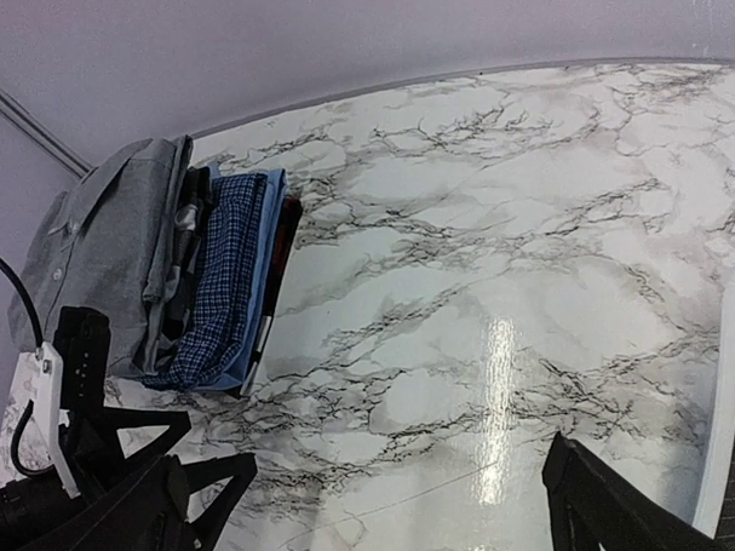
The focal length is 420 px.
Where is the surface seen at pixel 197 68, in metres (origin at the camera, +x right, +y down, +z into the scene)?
(-0.238, -0.293, 0.506)

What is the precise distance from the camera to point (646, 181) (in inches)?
12.31

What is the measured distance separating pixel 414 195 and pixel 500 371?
0.611 ft

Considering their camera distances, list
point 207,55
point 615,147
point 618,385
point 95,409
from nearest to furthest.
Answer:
1. point 95,409
2. point 618,385
3. point 615,147
4. point 207,55

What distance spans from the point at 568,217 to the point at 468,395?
0.17 metres

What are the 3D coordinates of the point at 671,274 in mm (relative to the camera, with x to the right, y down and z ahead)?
(242, 0, 272)

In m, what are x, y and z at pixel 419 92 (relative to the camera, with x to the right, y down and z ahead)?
(0.063, -0.217, 0.462)

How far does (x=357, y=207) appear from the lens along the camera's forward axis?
41.4 cm

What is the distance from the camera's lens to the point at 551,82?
0.40 m

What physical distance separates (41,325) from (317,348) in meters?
0.27

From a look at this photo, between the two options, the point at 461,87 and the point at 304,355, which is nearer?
the point at 304,355

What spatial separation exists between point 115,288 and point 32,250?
7.82 inches

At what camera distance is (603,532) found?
67 mm

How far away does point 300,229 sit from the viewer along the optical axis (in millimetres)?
427

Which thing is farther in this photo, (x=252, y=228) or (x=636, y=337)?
(x=252, y=228)

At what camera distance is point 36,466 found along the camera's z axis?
42.5cm

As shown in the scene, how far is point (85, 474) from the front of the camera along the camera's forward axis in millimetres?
160

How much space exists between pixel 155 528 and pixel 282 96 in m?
0.57

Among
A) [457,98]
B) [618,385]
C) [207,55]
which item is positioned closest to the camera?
[618,385]

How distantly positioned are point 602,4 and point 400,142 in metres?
0.29

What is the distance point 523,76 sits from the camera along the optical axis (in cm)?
41.6

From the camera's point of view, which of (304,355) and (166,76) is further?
(166,76)

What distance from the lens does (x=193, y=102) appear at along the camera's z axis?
1.858 feet
